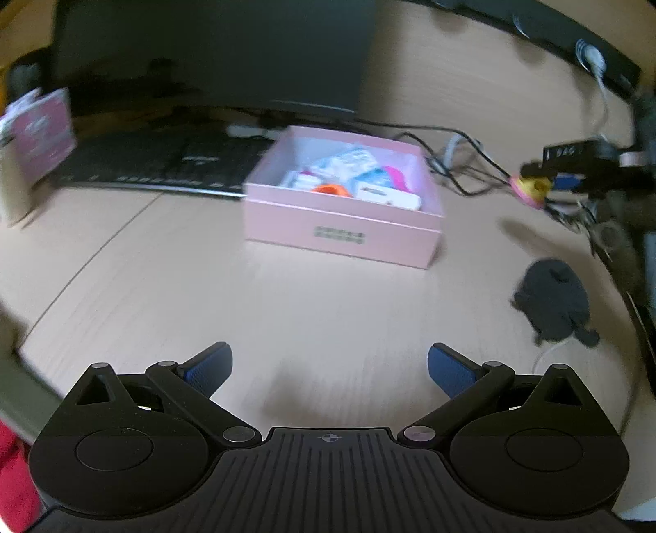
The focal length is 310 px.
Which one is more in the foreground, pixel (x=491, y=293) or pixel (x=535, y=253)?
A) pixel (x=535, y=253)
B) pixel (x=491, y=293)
B)

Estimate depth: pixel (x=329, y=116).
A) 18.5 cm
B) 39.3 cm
B)

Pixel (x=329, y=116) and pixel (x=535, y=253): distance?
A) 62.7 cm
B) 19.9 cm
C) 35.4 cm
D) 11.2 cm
C)

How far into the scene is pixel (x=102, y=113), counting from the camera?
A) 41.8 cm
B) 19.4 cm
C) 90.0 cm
A)

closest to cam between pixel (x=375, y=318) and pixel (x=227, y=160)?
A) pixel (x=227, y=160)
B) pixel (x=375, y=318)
B)

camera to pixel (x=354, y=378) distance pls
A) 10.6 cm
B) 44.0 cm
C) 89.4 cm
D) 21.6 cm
D)

